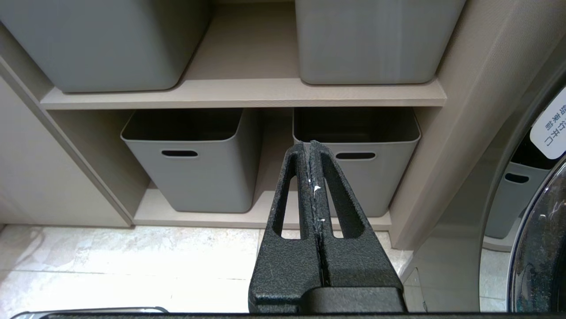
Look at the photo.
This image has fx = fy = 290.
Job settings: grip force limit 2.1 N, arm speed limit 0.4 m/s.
Estimate, in the real 3D scene, the distance from the spot at [36, 50] to the tubs located at [190, 164].
Answer: 32.9 cm
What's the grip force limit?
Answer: 2.1 N
How far do you reckon the spot at [226, 283] is from the spot at [359, 44]?
Answer: 63.5 cm
So which is further, the spot at [36, 50] or the spot at [226, 283]?
Answer: the spot at [226, 283]
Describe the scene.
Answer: A dark gripper points toward a light-coloured shelving unit holding grey bins on two levels. The floor in front is pale and tiled. On the right is a shiny, curved surface with a white label.
From where this photo was taken, how far away is the tubs located at [190, 164]?
Answer: 65.7 cm
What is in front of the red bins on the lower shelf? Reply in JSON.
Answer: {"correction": "the bins on the lower shelf are grey, not red", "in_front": "a dark gripper"}
